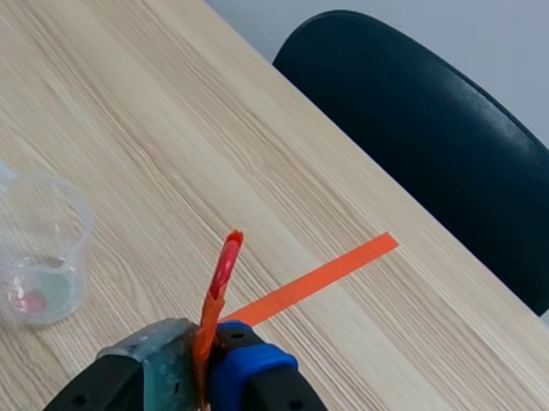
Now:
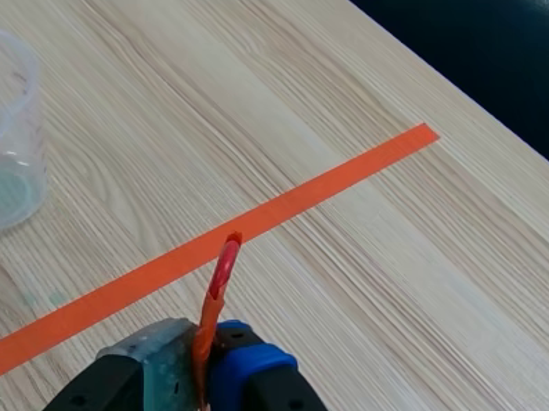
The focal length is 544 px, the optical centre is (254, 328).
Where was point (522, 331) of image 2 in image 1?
[451, 410]
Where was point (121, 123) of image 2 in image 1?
[143, 231]
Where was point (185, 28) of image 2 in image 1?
[197, 145]
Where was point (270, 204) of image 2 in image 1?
[259, 301]
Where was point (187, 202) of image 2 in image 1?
[195, 299]
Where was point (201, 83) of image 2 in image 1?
[208, 196]
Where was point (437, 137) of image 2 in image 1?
[396, 245]
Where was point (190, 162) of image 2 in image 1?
[197, 265]
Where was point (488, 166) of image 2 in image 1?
[436, 271]
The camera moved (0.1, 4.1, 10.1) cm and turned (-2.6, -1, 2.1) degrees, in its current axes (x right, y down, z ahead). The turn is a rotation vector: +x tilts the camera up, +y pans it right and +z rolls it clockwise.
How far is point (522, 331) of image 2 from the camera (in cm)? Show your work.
Same point in image 1: (451, 410)
Lens distortion: small
Without the rotation = (451, 410) rotated by (2.6, 1, -2.1) degrees = (463, 378)
Disparity in x = 463 - 522 = -59 px
Pixels from centre = 463 - 254 = 209 px
Depth = (focal length × move right - pixels from centre × move ahead) / disparity = (544 × 0.1 - 209 × 10.1) / (-59) = (54.4 - 2110.9) / (-59) = -2056.5 / (-59) = 34.9 cm
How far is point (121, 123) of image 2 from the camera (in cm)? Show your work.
Same point in image 1: (143, 231)
Lens distortion: small
Without the rotation = (143, 231) rotated by (2.6, 1, -2.1) degrees = (148, 210)
Disparity in y = 210 - 123 = 87 px
Pixels from centre = 210 - 328 = -118 px
Depth = (focal length × move down - pixels from centre × move ahead) / disparity = (544 × 4.1 - (-118) × 10.1) / 87 = (2230.4 - (-1191.8)) / 87 = 3422.2 / 87 = 39.3 cm
